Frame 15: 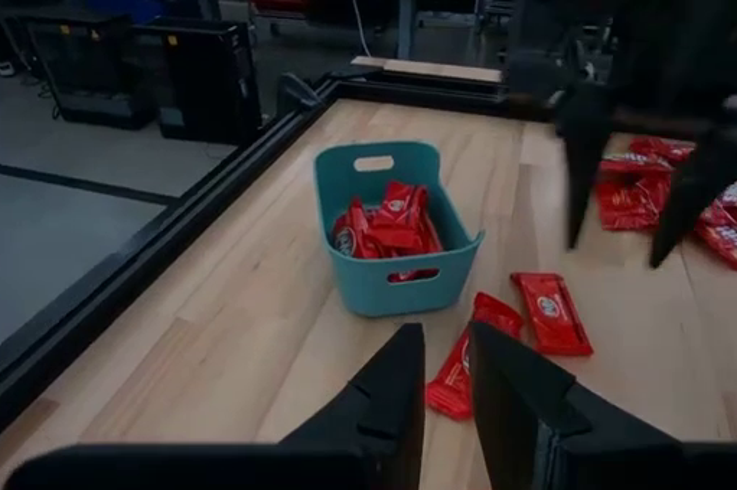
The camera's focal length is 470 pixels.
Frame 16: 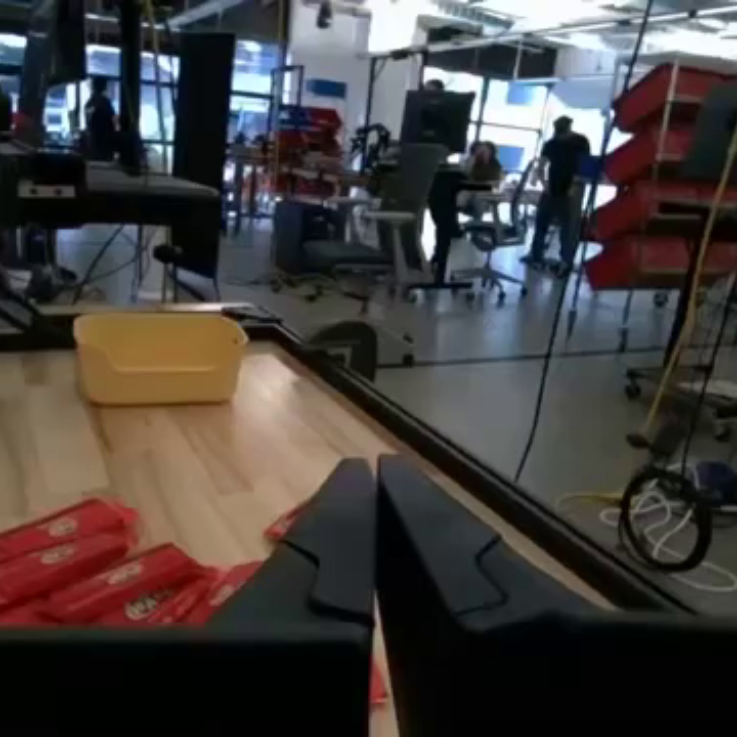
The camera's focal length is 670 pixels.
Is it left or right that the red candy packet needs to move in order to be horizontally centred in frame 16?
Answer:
Right.
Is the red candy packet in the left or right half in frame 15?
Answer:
Right.
